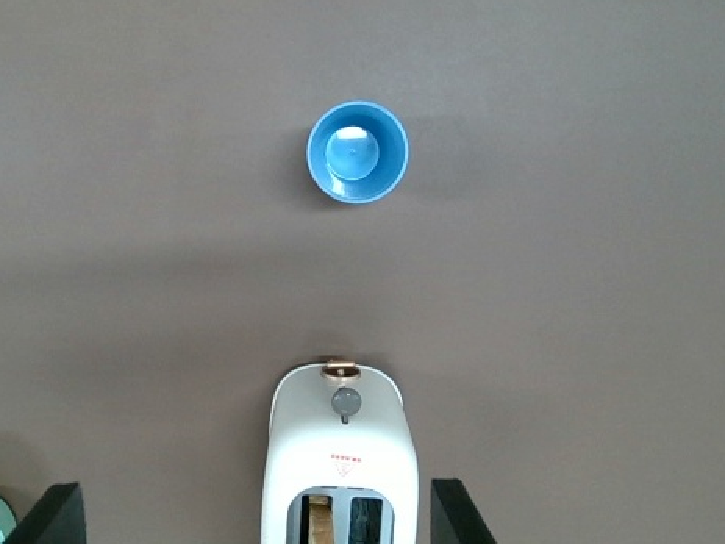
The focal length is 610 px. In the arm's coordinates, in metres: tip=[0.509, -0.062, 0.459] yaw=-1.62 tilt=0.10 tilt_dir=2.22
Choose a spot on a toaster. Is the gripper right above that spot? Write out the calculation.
Toaster: pixel (339, 519)
Going straight down, the gripper lands at: (315, 251)
Error right in the image ~ 0.024 m
Error up in the image ~ -0.213 m
Image right, in the arm's axes = (cos(yaw), sin(yaw)) = (cos(-1.62), sin(-1.62)) = (-0.049, -0.999)
Image up, in the arm's axes = (-sin(yaw), cos(yaw)) = (0.999, -0.049)
Move = error right * image right + error up * image up = 0.024 * (-0.049, -0.999) + (-0.213) * (0.999, -0.049) = (-0.214, -0.014) m
Goal = tip + move = (0.509, -0.062) + (-0.214, -0.014) = (0.295, -0.076) m
Distance to move = sqrt((-0.214)**2 + (-0.014)**2) = 0.214 m
Lined up (within 0.02 m)? 0.214 >= 0.02, so no
